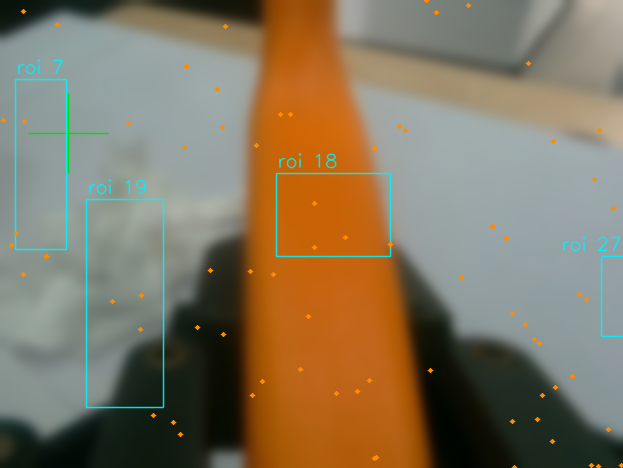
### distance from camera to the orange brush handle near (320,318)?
0.074 m

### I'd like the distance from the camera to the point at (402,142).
0.332 m

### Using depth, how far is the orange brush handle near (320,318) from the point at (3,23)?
0.650 m

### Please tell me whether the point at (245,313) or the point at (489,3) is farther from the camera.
The point at (489,3)

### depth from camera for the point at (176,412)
0.059 m

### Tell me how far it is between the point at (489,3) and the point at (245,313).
1.732 m

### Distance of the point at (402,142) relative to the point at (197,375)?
0.286 m

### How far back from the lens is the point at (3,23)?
0.547 m

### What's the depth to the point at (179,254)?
0.231 m

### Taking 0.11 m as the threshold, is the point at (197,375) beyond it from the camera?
No

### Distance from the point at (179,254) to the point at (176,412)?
0.179 m

